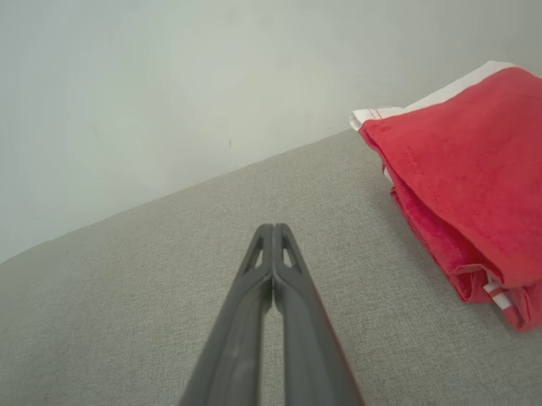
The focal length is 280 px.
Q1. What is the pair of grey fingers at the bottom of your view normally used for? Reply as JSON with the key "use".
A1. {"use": "grasping and picking up objects"}

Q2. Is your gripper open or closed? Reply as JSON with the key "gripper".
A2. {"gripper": "closed"}

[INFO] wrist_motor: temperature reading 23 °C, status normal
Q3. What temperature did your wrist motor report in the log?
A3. The wrist motor reported 23 °C.

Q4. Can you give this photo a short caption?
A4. Folded red fabric on a grey surface

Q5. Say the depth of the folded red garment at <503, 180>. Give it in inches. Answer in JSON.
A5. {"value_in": 6.1}

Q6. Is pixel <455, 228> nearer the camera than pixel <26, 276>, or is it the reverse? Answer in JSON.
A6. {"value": "pixel <455, 228>"}

